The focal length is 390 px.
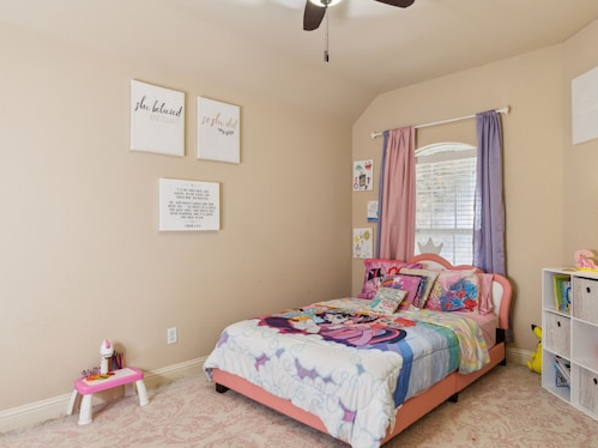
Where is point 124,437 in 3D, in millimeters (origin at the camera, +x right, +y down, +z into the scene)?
(-1027, 1262, 2352)

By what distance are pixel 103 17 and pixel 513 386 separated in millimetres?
3965

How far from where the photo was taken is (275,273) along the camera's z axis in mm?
3960

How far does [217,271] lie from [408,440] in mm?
2029

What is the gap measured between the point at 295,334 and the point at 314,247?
1.77 m

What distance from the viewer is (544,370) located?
2.90 m

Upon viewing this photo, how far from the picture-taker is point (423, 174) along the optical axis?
4.16m

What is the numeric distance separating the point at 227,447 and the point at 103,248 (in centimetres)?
161

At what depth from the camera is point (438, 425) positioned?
240 cm

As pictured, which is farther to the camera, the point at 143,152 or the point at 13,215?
the point at 143,152

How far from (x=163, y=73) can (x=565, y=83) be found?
129 inches

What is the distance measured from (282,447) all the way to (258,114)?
2.83m

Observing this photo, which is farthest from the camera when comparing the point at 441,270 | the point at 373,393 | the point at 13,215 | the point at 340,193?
the point at 340,193

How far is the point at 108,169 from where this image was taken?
114 inches

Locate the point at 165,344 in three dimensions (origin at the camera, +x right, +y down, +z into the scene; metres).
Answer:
(-1.06, 0.96, 3.18)

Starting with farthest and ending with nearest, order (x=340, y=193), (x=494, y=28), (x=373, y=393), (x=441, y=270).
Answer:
(x=340, y=193) → (x=441, y=270) → (x=494, y=28) → (x=373, y=393)

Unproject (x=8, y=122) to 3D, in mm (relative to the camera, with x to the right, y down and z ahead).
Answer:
(-1781, -623, 2523)

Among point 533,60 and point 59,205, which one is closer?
point 59,205

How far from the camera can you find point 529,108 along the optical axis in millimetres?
3430

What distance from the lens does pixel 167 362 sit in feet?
10.5

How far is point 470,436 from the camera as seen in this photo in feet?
7.42

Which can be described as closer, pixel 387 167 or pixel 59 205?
pixel 59 205

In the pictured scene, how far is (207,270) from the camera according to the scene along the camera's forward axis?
135 inches
